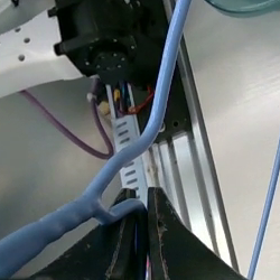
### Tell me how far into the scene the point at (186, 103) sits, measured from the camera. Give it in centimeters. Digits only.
51.3

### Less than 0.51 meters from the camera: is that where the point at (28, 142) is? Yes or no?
No.

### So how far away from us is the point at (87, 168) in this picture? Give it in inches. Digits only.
24.2

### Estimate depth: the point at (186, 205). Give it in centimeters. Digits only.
49.9

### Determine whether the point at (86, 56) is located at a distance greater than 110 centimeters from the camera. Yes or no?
No.

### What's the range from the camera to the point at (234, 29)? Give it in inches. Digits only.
19.2

